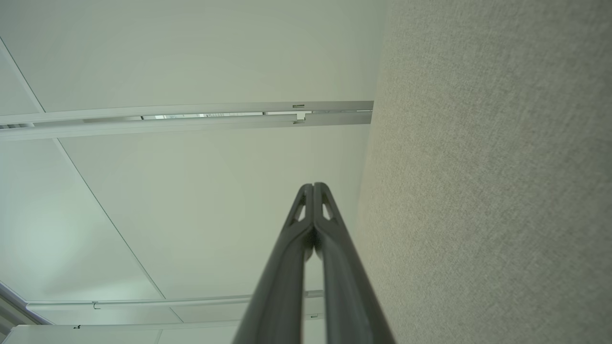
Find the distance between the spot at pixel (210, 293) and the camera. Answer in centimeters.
114.7 centimeters
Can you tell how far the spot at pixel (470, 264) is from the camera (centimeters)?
17.5 centimeters
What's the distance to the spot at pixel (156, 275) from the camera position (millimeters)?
1035 millimeters
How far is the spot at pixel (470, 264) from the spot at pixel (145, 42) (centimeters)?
74.4 centimeters
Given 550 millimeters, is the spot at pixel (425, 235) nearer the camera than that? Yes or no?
yes
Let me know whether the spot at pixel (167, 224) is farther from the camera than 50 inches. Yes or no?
no
